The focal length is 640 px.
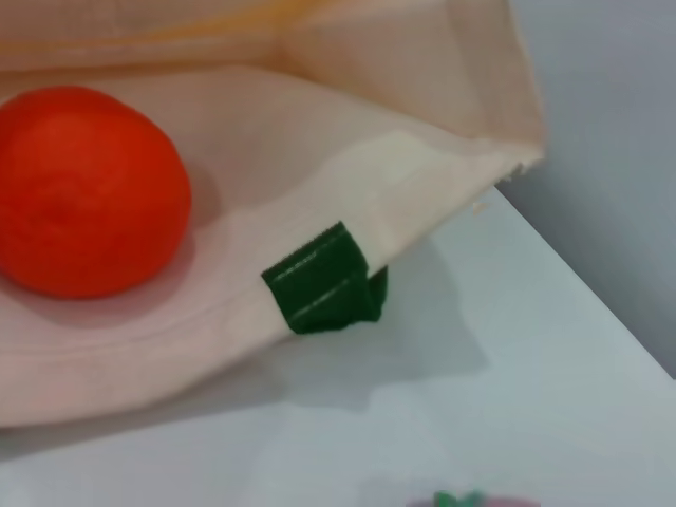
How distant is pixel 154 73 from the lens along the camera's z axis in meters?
0.359

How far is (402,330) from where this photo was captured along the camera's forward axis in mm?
288

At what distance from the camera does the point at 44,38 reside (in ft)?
1.052

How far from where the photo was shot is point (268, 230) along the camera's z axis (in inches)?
11.76

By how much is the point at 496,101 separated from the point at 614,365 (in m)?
0.137

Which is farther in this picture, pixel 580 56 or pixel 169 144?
pixel 580 56

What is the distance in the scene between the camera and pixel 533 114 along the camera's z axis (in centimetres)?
24.1

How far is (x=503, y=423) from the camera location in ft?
0.862

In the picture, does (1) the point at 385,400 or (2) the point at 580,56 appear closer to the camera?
(1) the point at 385,400

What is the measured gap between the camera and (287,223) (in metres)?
0.298

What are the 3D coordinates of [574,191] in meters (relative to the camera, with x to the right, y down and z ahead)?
(0.138, -0.038, 0.387)

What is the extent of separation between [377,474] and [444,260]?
4.96 inches

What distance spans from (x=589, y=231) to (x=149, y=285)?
25.5 cm

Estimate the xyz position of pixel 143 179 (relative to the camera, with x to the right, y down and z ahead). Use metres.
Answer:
(-0.078, -0.029, 0.250)

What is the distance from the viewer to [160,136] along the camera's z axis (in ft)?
0.875

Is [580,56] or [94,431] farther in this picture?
[580,56]

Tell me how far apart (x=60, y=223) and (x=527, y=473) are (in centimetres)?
19.9

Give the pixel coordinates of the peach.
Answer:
(470,499)
